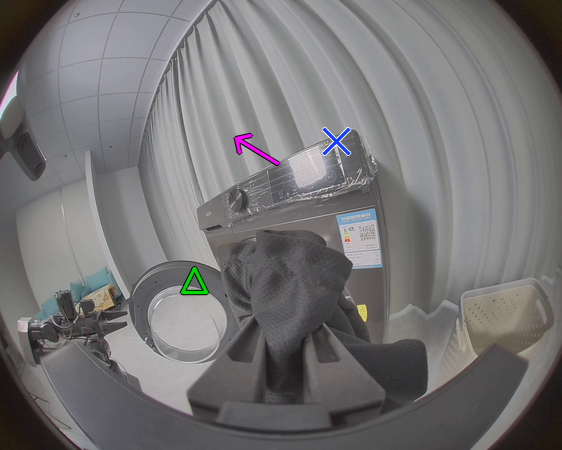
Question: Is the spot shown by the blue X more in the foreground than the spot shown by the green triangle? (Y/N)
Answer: Y

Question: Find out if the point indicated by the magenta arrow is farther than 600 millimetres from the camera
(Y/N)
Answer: Y

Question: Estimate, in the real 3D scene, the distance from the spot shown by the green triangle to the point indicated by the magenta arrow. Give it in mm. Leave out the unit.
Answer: 926

